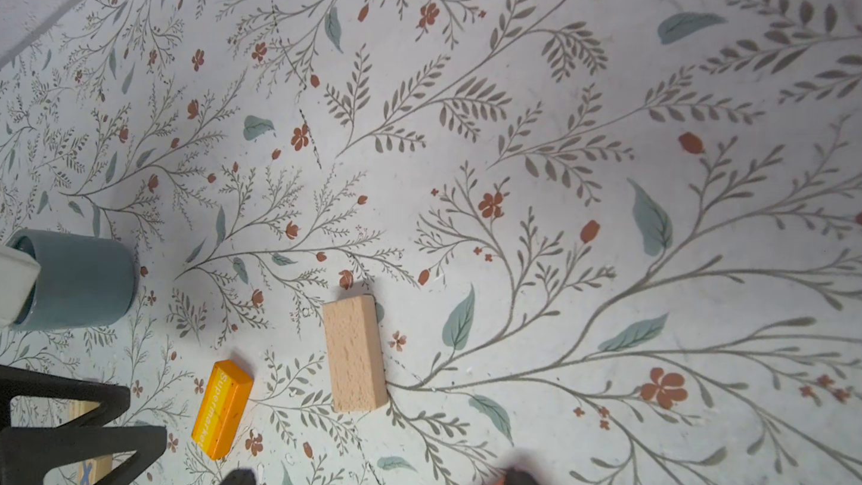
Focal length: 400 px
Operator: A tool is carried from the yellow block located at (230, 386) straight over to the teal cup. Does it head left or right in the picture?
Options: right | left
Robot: left
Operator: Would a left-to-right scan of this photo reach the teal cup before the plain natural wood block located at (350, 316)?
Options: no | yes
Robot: yes
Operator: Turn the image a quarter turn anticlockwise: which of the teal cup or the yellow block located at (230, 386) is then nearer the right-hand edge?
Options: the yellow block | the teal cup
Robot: the yellow block
